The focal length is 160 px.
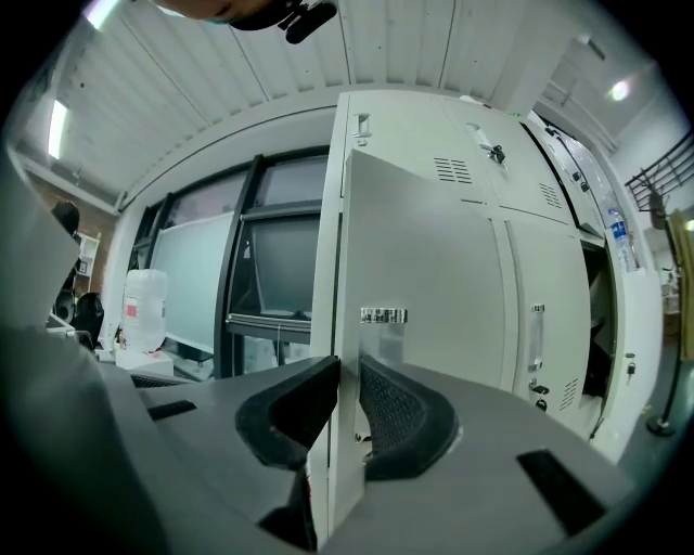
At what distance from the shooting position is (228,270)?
1.021 m

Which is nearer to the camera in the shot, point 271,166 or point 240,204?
point 240,204

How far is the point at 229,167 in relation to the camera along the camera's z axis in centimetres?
133.0

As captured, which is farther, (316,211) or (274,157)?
(274,157)

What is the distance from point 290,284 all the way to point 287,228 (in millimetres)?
415

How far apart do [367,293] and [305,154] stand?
65.57 inches

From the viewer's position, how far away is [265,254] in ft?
3.871

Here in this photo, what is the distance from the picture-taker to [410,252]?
0.432 ft

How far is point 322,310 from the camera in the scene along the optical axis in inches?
8.78

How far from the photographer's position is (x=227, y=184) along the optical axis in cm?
135.4

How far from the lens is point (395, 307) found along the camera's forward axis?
0.401ft

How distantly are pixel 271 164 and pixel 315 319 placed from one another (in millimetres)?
1754

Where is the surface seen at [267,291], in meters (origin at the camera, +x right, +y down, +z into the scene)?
(-0.618, 0.106, 1.194)

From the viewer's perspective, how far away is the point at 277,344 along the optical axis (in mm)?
1158

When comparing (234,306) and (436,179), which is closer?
(436,179)

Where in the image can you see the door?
[434, 272]

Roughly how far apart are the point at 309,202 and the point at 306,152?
653 millimetres

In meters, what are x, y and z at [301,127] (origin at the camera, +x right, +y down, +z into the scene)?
(-0.366, -1.217, 1.028)
